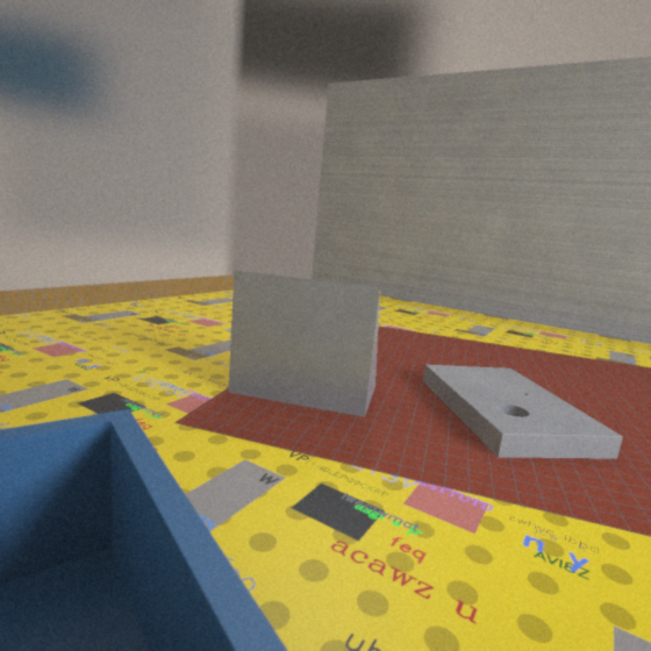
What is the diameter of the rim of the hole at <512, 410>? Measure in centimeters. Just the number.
2.3

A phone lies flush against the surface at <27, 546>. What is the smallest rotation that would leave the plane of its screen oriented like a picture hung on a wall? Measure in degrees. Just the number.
0

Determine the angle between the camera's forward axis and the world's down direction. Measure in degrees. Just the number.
77

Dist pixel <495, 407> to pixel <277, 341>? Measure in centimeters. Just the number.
16.4

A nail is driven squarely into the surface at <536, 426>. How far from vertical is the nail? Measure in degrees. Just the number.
0

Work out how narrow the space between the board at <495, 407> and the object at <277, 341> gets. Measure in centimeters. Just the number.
5.1

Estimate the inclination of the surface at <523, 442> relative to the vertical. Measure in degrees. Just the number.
0

